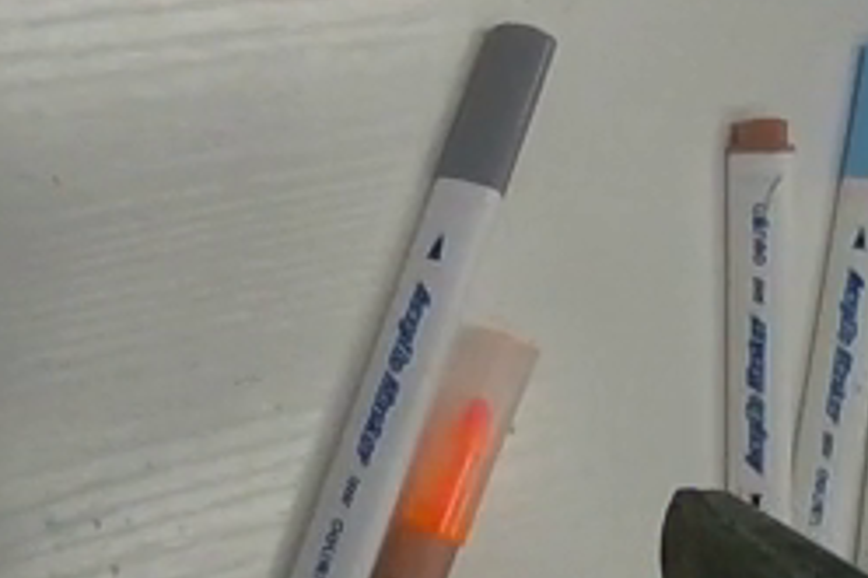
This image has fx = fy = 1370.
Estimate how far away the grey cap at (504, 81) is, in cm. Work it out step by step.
Actual span ≈ 3.0 cm
Opposite edges: (469, 181), (524, 25)
Span in pixels = √((524 − 469)² + (181 − 25)²) = 165 px
Distance = focal length × actual span / span in pixels = 1370 × 3.0 / 165 = 24.9 cm
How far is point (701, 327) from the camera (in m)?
0.281
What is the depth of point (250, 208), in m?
0.227
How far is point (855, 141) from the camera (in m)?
0.294
